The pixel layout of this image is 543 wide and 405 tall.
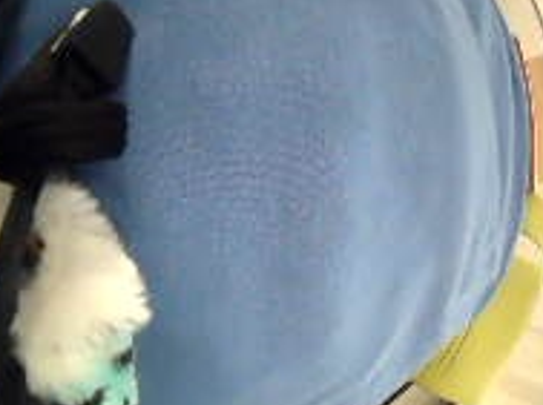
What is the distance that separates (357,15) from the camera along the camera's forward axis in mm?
62

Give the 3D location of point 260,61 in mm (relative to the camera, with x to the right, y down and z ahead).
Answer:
(-4, -40, 55)

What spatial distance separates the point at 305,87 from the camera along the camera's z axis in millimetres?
61

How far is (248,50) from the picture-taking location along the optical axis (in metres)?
0.054

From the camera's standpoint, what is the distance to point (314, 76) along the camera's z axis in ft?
0.199

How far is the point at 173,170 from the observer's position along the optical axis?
5.4 centimetres

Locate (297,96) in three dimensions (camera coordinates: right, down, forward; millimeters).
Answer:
(7, -32, 60)

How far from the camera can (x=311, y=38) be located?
58 millimetres

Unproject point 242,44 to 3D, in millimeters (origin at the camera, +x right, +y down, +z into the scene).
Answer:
(-9, -45, 53)

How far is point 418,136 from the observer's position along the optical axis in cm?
7.9

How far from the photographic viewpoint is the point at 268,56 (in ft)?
0.182

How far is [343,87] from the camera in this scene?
6.4cm
